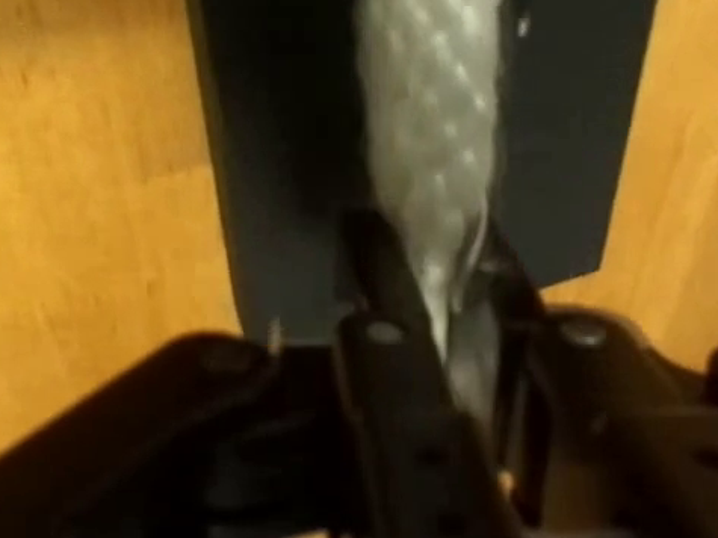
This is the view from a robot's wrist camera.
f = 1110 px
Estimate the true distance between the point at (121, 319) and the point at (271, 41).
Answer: approximately 0.140 metres
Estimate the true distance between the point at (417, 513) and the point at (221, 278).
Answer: approximately 0.184 metres
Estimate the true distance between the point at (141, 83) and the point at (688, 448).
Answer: approximately 0.145 metres
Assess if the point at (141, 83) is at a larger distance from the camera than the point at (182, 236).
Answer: no
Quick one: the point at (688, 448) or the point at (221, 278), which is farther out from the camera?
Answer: the point at (221, 278)
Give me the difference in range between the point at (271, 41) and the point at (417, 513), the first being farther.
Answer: approximately 0.053 metres
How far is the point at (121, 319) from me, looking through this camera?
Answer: approximately 0.271 metres
